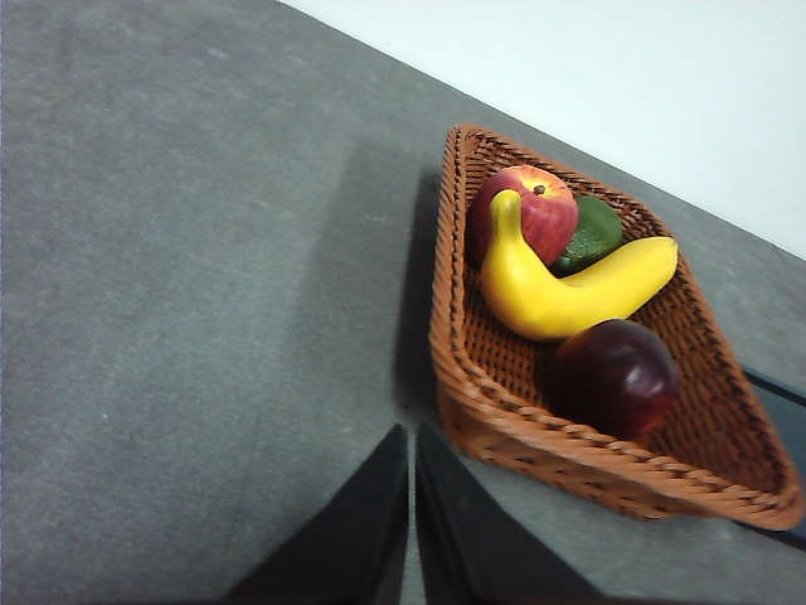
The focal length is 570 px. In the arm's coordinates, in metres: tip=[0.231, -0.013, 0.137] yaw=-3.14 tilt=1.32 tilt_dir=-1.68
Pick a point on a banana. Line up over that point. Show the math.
Banana: at (554, 291)
Spot straight below the gripper: below the picture
Error right in the picture ≈ 0.108 m
Error up in the picture ≈ 0.183 m
Picture right, in the arm's axes = (cos(yaw), sin(yaw)) = (cos(-3.14), sin(-3.14)) = (-1.000, -0.002)
Picture up, in the arm's axes = (-sin(yaw), cos(yaw)) = (0.002, -1.000)
Move = error right · picture right + error up · picture up = 0.108 · (-1.000, -0.002) + 0.183 · (0.002, -1.000) = (-0.108, -0.183) m
Target = tip + move = (0.231, -0.013) + (-0.108, -0.183) = (0.123, -0.196) m
Length of the move = √((-0.108)² + (-0.183)²) = 0.212 m
Lined up before the move (within 0.02 m)? 0.212 ≥ 0.02, so no
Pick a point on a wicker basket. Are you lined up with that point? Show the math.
Wicker basket: at (469, 367)
Spot straight below the gripper: below the picture
Error right in the picture ≈ 0.044 m
Error up in the picture ≈ 0.089 m
Picture right, in the arm's axes = (cos(yaw), sin(yaw)) = (cos(-3.14), sin(-3.14)) = (-1.000, -0.002)
Picture up, in the arm's axes = (-sin(yaw), cos(yaw)) = (0.002, -1.000)
Move = error right · picture right + error up · picture up = 0.044 · (-1.000, -0.002) + 0.089 · (0.002, -1.000) = (-0.044, -0.089) m
Target = tip + move = (0.231, -0.013) + (-0.044, -0.089) = (0.187, -0.102) m
Length of the move = √((-0.044)² + (-0.089)²) = 0.099 m
Lined up (within 0.02 m)? 0.099 ≥ 0.02, so no
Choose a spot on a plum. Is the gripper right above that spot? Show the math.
Plum: at (613, 374)
Spot straight below the gripper: below the picture
Error right in the picture ≈ 0.130 m
Error up in the picture ≈ 0.126 m
Picture right, in the arm's axes = (cos(yaw), sin(yaw)) = (cos(-3.14), sin(-3.14)) = (-1.000, -0.002)
Picture up, in the arm's axes = (-sin(yaw), cos(yaw)) = (0.002, -1.000)
Move = error right · picture right + error up · picture up = 0.130 · (-1.000, -0.002) + 0.126 · (0.002, -1.000) = (-0.130, -0.126) m
Target = tip + move = (0.231, -0.013) + (-0.130, -0.126) = (0.101, -0.139) m
Length of the move = √((-0.130)² + (-0.126)²) = 0.181 m
Lined up (within 0.02 m)? 0.181 ≥ 0.02, so no
